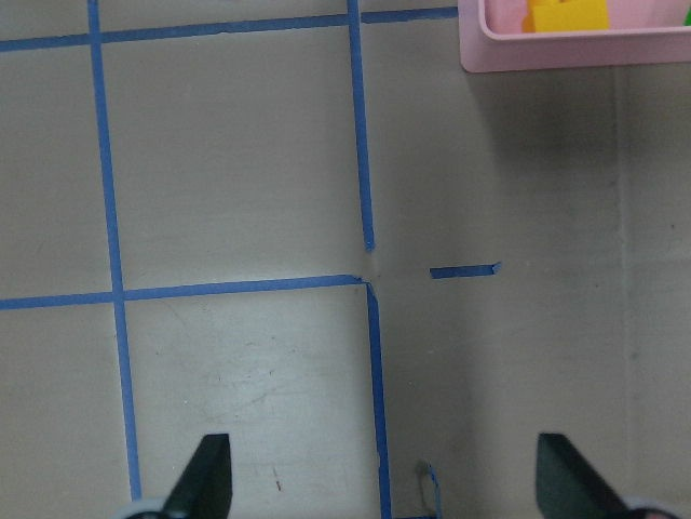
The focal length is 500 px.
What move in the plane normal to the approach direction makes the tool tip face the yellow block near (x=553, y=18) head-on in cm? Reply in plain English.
Needs 16.4 cm right and 23.6 cm up to point at the yellow block near (x=553, y=18).

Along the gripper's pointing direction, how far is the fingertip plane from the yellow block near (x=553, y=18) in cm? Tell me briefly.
Around 30.6 cm to go.

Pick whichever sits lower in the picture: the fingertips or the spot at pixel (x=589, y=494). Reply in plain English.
The spot at pixel (x=589, y=494) is lower in the picture.

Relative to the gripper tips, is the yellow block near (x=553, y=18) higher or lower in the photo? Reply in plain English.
The yellow block near (x=553, y=18) is higher in the photo.

